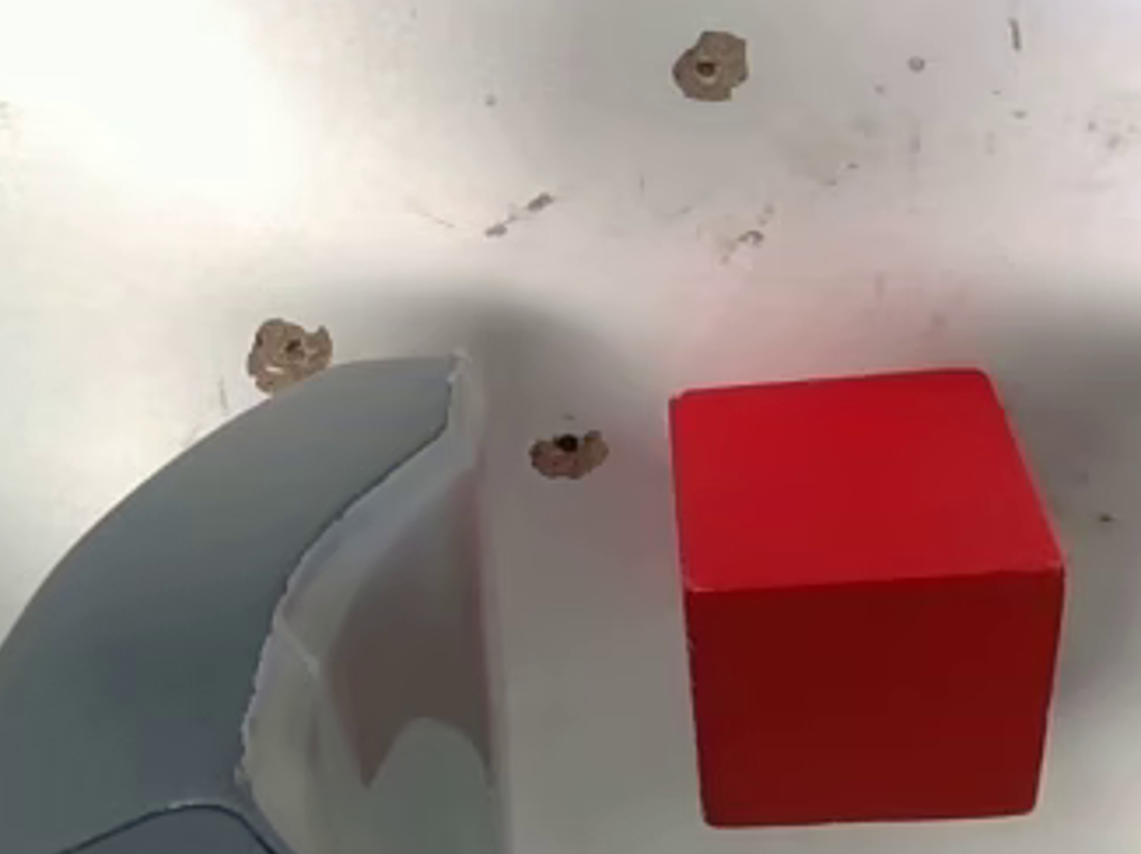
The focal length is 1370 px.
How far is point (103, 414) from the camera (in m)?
0.187
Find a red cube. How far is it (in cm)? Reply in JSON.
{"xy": [873, 561], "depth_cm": 14.0}
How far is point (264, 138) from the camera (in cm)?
16.1
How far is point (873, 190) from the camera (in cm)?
15.9
